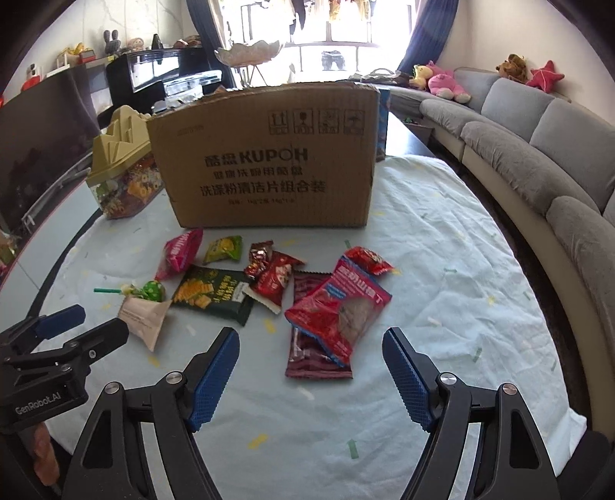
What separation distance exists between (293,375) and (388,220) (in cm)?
20.5

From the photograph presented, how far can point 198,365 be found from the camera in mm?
77

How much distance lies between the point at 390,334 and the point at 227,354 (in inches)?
2.96

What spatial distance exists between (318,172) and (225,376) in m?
0.184

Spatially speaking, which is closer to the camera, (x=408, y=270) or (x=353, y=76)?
(x=408, y=270)

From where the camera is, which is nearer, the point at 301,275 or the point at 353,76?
the point at 301,275

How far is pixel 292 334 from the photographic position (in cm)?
17.2

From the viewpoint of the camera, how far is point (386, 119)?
0.339 meters

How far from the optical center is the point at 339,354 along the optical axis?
0.152 metres

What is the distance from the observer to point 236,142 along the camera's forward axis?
188mm

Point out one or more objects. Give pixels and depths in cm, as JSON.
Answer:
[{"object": "cardboard box", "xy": [265, 158], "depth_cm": 20.0}, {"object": "dark maroon bar", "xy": [308, 362], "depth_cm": 15.5}]

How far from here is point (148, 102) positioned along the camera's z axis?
1.061 metres

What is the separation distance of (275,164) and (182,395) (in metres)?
0.198

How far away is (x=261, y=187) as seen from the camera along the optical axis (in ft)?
0.736

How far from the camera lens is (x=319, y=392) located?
0.145m

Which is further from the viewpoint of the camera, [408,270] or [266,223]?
[266,223]

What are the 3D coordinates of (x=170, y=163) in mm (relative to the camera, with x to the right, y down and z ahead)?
(-149, -107, 202)

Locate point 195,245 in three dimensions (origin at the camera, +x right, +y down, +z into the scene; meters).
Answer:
(-0.114, -0.019, 0.216)
